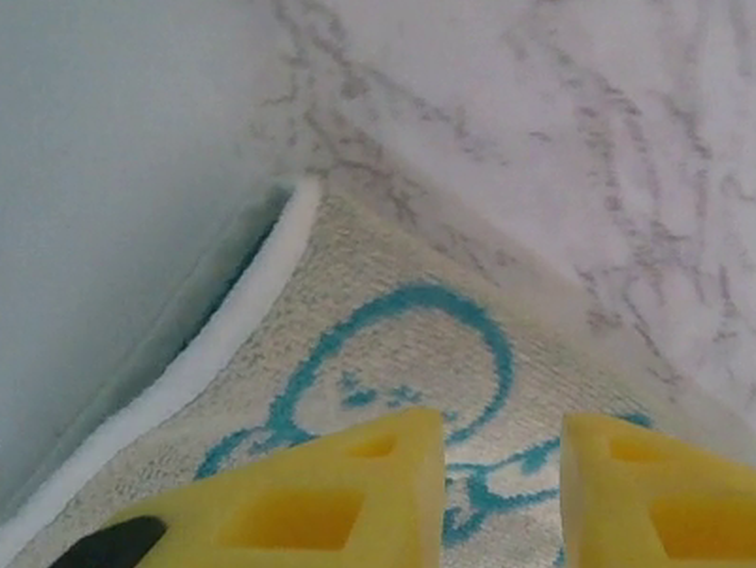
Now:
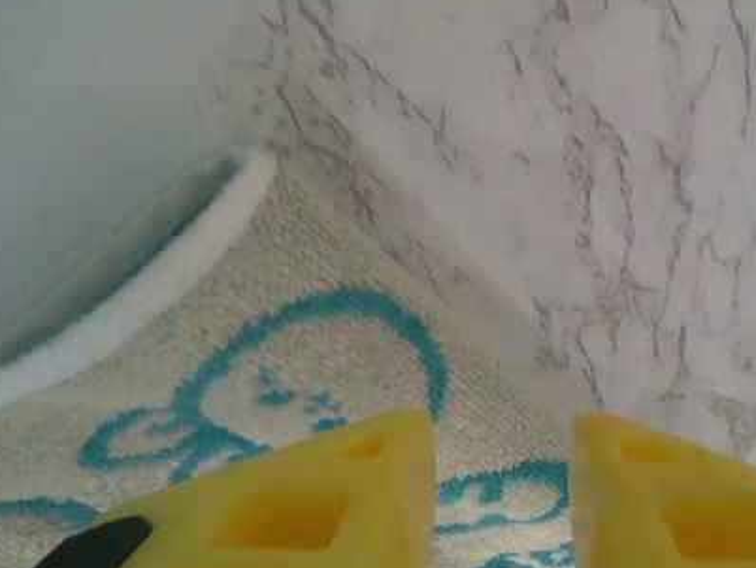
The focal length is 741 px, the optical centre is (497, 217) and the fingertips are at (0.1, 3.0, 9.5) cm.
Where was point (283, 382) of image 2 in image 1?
[365, 382]
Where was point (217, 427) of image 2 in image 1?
[312, 434]
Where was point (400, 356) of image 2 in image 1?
[465, 340]
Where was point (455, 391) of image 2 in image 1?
[520, 364]
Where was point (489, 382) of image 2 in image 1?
[550, 350]
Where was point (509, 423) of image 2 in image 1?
[576, 386]
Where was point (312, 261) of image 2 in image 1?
[369, 267]
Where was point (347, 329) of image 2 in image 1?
[413, 323]
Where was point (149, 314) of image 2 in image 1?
[236, 342]
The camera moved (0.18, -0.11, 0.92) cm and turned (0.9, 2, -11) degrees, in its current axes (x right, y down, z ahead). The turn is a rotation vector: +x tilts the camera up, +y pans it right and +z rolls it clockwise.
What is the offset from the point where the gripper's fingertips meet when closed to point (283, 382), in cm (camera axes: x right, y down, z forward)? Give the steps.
In image 1: (365, 382)
Lens distortion: small
Without the rotation = (365, 382) rotated by (-0.9, -2, 11) degrees = (307, 364)
Parallax in x = 307 − 283 = 24 px
Pixels from centre = 307 − 497 = -190 px
Depth = (focal length × move right − pixels from centre × move ahead) ÷ parallax = (741 × 0.18 − (-190) × 0.92) ÷ 24 = (133.38 − (-174.8)) ÷ 24 = 308.18 ÷ 24 = 12.8 cm
Right of the camera = (x − centre x) × depth ÷ focal length = (283 − 497) × 12.8 ÷ 741 = -3.7 cm
Down from the camera = (y − centre y) × depth ÷ focal length = (382 − 217) × 12.8 ÷ 741 = 2.9 cm
From the fingertips = (right, down, depth) − fingertips = (-3.7, 2.9, 12.8) − (0.1, 3.0, 9.5) = (-3.8, -0.1, 3.3) cm
Between the fingers? no
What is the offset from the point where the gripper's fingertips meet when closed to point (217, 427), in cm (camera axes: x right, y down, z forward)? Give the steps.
In image 1: (312, 434)
Lens distortion: small
Without the rotation = (312, 434) rotated by (-0.9, -2, 11) degrees = (244, 406)
Parallax in x = 244 − 217 = 27 px
Pixels from centre = 244 − 497 = -253 px
Depth = (focal length × move right − pixels from centre × move ahead) ÷ parallax = (741 × 0.18 − (-253) × 0.92) ÷ 27 = (133.38 − (-232.76)) ÷ 27 = 366.14 ÷ 27 = 13.6 cm
Right of the camera = (x − centre x) × depth ÷ focal length = (217 − 497) × 13.6 ÷ 741 = -5.1 cm
Down from the camera = (y − centre y) × depth ÷ focal length = (427 − 217) × 13.6 ÷ 741 = 3.9 cm
From the fingertips = (right, down, depth) − fingertips = (-5.1, 3.9, 13.6) − (0.1, 3.0, 9.5) = (-5.2, 0.9, 4.1) cm
Between the fingers? no
